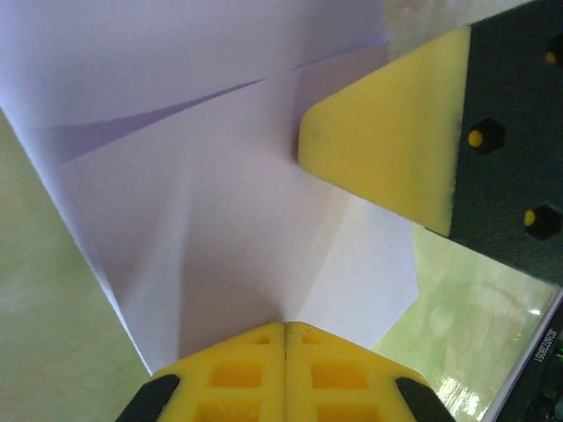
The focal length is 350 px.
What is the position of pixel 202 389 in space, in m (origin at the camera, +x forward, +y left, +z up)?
(0.060, 0.014, -0.031)

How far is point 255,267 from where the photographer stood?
8.4cm

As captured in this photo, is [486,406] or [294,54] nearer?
[294,54]

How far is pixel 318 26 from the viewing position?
3.42 inches

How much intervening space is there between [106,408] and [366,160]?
2.82 inches

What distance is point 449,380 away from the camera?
0.181 m

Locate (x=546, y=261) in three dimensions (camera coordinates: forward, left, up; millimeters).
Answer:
(58, -45, -9)

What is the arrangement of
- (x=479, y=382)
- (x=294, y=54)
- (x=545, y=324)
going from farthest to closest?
(x=545, y=324), (x=479, y=382), (x=294, y=54)

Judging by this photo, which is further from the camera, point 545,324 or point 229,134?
point 545,324

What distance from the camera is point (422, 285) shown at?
14.5 centimetres

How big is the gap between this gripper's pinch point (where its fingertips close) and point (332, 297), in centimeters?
1.9

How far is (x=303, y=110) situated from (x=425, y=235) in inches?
3.28

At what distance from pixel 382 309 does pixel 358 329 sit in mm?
13

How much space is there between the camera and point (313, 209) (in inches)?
3.69

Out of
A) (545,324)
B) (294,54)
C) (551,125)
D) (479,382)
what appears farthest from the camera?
(545,324)

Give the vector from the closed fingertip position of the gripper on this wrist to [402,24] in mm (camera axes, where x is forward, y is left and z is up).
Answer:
(15, -38, 90)

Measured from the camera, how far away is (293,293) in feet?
0.310

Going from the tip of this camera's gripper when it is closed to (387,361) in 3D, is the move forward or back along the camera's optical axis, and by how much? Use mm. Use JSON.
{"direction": "back", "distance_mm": 26}

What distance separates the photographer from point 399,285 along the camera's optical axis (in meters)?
0.131

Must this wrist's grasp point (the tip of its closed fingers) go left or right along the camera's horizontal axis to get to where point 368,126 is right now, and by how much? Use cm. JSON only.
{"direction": "right", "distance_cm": 1.6}

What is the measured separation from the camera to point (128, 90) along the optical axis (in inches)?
2.37

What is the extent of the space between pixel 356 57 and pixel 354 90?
0.031 m

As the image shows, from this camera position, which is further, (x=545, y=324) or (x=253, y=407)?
(x=545, y=324)

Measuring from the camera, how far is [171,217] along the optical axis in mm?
69

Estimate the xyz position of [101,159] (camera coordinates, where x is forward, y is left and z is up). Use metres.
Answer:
(0.059, 0.031, 0.009)
